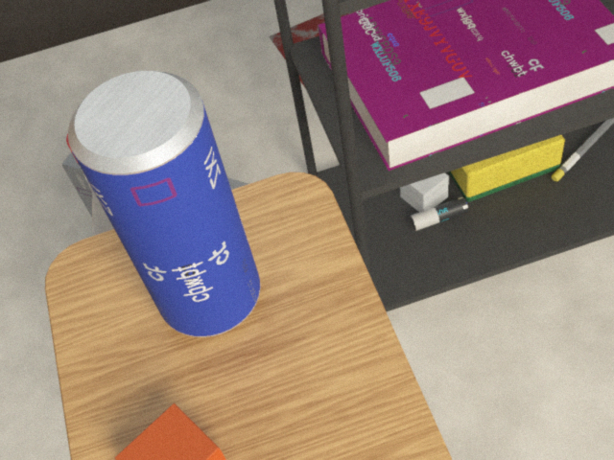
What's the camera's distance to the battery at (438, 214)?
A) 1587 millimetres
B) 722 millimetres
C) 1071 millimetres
B)
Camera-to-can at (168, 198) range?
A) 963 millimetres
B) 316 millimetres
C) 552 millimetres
B)
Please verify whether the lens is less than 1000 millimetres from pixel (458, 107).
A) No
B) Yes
B)
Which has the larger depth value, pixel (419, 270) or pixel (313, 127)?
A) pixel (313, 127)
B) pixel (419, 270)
A)
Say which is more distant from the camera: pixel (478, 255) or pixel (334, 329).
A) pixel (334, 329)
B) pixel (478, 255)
B)
